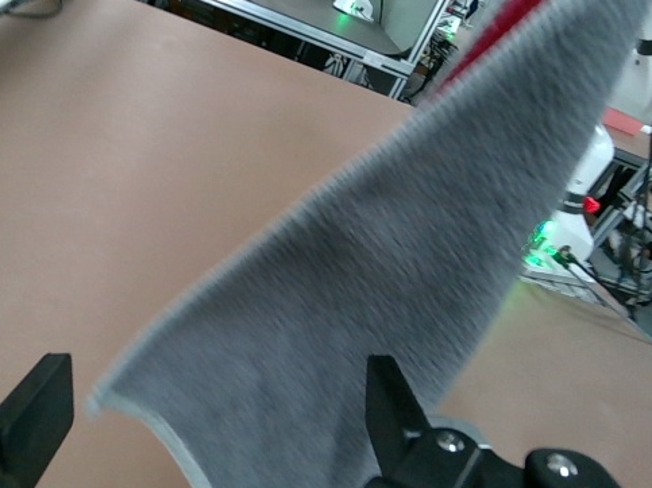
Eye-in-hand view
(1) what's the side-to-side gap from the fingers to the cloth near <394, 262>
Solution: 5.3 centimeters to the right
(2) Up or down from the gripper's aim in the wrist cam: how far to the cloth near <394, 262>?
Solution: 3.5 centimeters up
